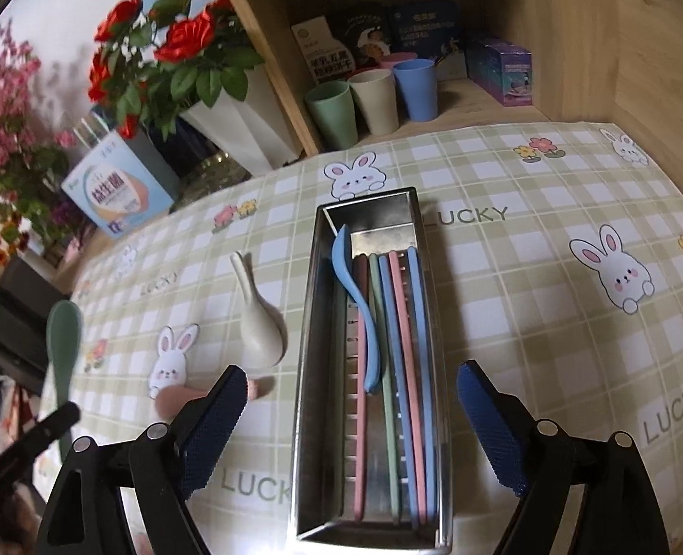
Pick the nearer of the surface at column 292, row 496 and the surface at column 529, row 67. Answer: The surface at column 292, row 496.
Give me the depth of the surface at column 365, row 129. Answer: 477 mm.
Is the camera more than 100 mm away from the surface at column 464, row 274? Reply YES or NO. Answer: YES.
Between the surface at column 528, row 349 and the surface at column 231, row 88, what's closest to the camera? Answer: The surface at column 528, row 349.
